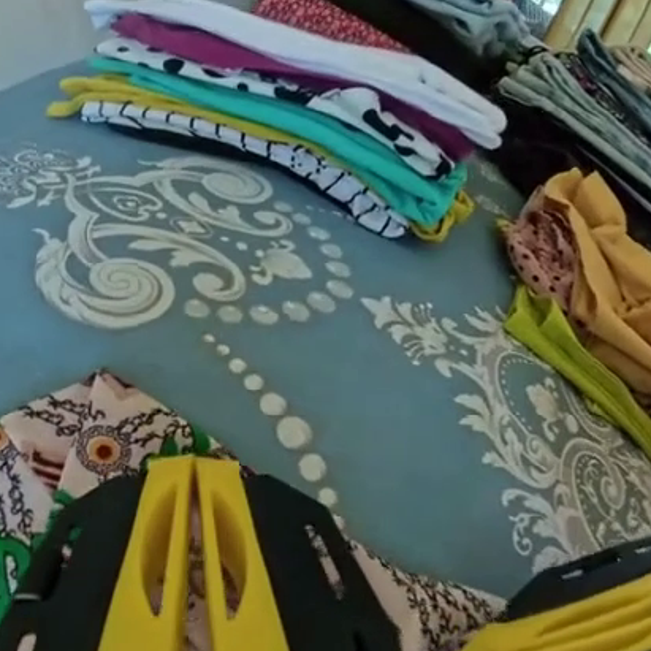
Depth-wise, which is further back, the spot at <238, 247> or the spot at <289, 468>?

spot at <238, 247>

The spot at <289, 468> is how far from the spot at <458, 439>? (Unit: mm)

153

Looking at this photo, what's the depth of the spot at <458, 439>? (Unit: mm)

358

Give me the depth of the spot at <124, 178>. (Unit: mm)

445

How far does the spot at <54, 309> lie from the point of view of this shot? (Unit: mm)

301

